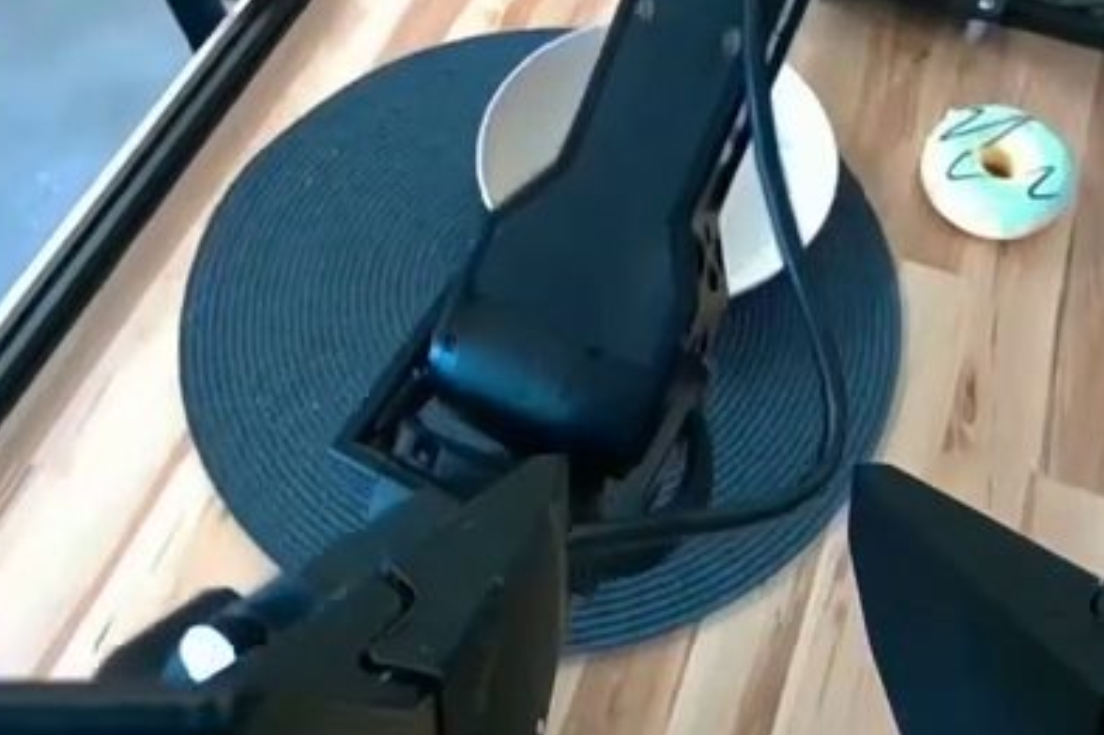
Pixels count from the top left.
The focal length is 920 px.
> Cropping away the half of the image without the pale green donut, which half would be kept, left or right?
right
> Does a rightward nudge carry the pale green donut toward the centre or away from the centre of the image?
away from the centre
